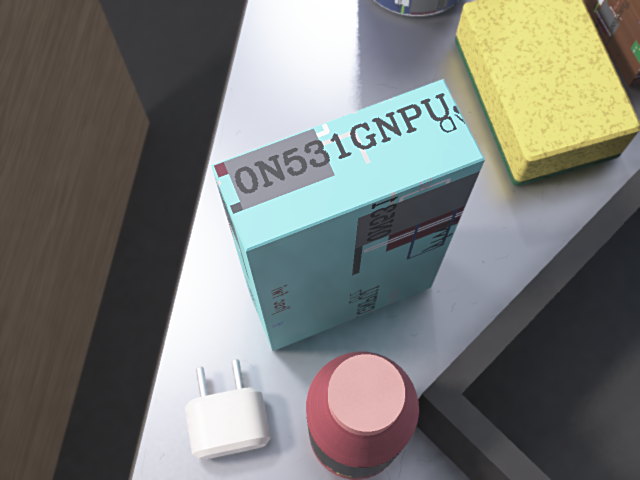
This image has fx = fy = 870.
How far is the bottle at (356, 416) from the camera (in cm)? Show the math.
Actual span ~ 4.7 cm
Edge pixels: (306, 416), (417, 416)
Span in pixels = 417 - 306 = 111 px
Depth = focal length * actual span / span in pixels = 870 * 4.7 / 111 = 36.8 cm
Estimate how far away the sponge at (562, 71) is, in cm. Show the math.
Actual span ~ 7.5 cm
Edge pixels: (481, 104), (607, 54)
Span in pixels = sqrt((607 - 481)**2 + (104 - 54)**2) = 136 px
Depth = focal length * actual span / span in pixels = 870 * 7.5 / 136 = 48.0 cm
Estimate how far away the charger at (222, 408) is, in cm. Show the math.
Actual span ~ 4.0 cm
Edge pixels: (186, 415), (263, 401)
Span in pixels = sqrt((263 - 186)**2 + (415 - 401)**2) = 78 px
Depth = focal length * actual span / span in pixels = 870 * 4.0 / 78 = 44.6 cm
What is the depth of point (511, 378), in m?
0.464
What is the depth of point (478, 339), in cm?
39.8
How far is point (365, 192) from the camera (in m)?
0.317
